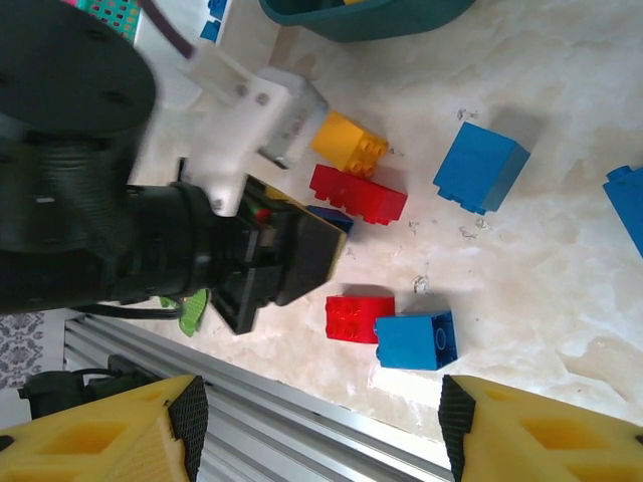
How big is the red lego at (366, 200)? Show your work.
True size ≈ 6.9 cm
Edge pixels: (312, 180), (400, 213)
Size in pixels = √((400 − 312)² + (213 − 180)²) = 94 px
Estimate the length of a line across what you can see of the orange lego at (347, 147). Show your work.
True size ≈ 3.2 cm
Edge pixels: (336, 168), (360, 127)
Size in pixels = √((360 − 336)² + (168 − 127)²) = 48 px
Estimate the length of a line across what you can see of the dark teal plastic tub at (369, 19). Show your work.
True size ≈ 11.8 cm
Edge pixels: (273, 21), (451, 21)
Size in pixels = 451 − 273 = 178 px
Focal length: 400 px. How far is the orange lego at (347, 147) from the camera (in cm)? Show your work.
Depth = focal length × true size / size in pixels = 400 × 3.2 / 48 = 26.7 cm
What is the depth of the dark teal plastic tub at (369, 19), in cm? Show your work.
Depth = focal length × true size / size in pixels = 400 × 11.8 / 178 = 26.5 cm
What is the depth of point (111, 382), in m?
0.479
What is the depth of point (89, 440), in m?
0.070
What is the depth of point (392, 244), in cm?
28.3
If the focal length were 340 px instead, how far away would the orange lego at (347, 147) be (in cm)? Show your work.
Depth = focal length × true size / size in pixels = 340 × 3.2 / 48 = 22.7 cm
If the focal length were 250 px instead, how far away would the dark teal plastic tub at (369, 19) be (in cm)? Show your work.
Depth = focal length × true size / size in pixels = 250 × 11.8 / 178 = 16.6 cm
